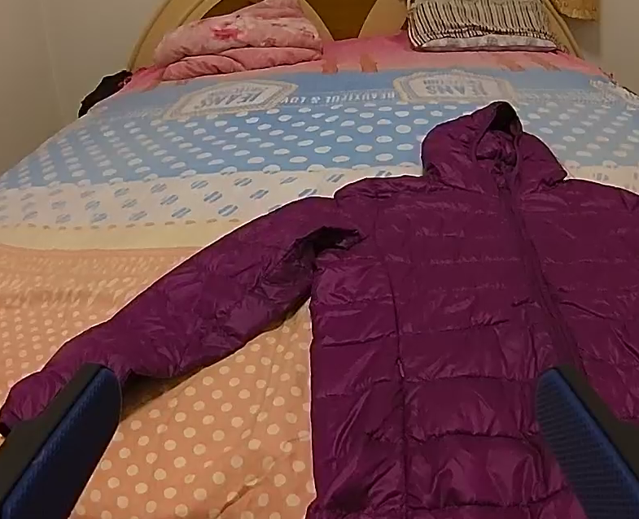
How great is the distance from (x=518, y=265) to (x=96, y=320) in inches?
18.75

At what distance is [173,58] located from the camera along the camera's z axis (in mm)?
1565

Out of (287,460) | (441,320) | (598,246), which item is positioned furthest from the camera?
(598,246)

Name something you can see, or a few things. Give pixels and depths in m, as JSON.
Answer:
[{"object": "pink folded blanket", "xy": [241, 41], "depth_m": 1.545}, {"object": "bed", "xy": [13, 338], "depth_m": 0.510}, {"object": "purple hooded puffer jacket", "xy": [526, 338], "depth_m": 0.422}, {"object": "striped pillow", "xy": [477, 20], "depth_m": 1.632}]

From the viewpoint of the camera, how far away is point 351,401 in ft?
1.309

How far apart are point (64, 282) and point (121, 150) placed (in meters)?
0.500

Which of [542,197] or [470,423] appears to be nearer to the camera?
[470,423]

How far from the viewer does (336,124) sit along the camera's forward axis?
1.005 meters

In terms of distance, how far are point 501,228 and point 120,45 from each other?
2.112 metres

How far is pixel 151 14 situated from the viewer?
1986mm

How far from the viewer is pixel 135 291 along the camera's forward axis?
0.577 meters

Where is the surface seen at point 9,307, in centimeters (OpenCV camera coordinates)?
(-39.9, 6.9, 55.7)

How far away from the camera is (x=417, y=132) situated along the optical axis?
936mm

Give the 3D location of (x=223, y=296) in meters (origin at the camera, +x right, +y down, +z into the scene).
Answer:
(-0.106, 0.042, 0.550)

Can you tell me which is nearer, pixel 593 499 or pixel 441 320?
pixel 593 499

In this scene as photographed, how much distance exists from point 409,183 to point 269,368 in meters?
0.360

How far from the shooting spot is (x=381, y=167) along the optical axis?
2.651ft

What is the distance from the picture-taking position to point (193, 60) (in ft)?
5.044
